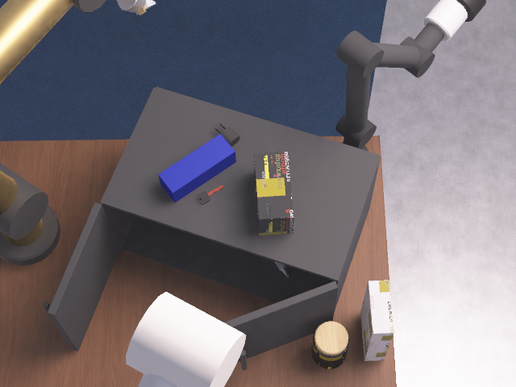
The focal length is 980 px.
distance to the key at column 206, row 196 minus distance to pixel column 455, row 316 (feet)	-3.6
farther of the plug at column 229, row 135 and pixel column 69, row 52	pixel column 69, row 52
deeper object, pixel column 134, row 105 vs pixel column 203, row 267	pixel column 134, row 105
